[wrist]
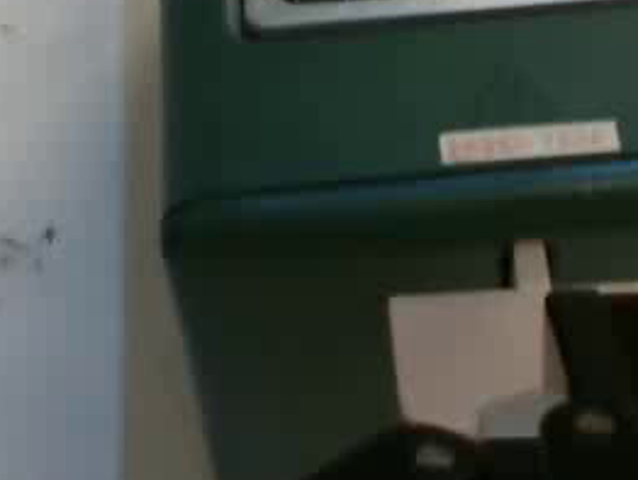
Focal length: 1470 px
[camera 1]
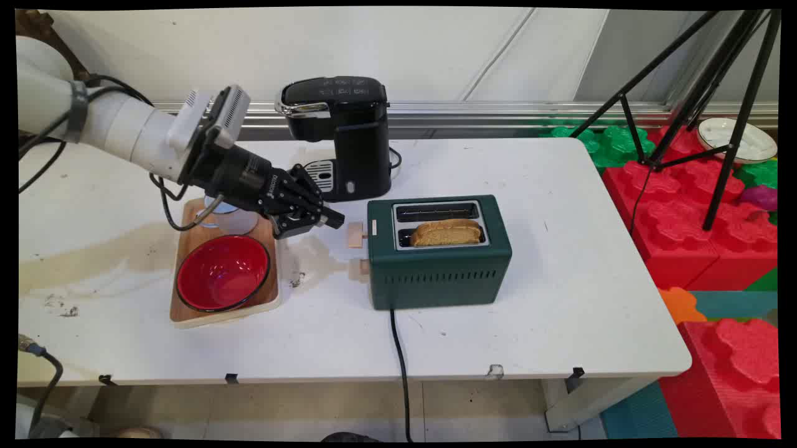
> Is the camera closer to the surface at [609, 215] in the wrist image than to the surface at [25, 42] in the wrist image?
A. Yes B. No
A.
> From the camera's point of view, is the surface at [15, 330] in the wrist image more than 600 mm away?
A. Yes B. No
B.
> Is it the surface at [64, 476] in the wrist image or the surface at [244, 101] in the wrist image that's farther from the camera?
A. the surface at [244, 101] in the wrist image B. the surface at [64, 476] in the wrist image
B.
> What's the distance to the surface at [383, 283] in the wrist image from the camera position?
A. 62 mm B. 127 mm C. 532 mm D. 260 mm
D.
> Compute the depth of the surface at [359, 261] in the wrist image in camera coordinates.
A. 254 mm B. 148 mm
A.
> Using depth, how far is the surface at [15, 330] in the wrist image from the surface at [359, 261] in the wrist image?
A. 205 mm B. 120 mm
A.
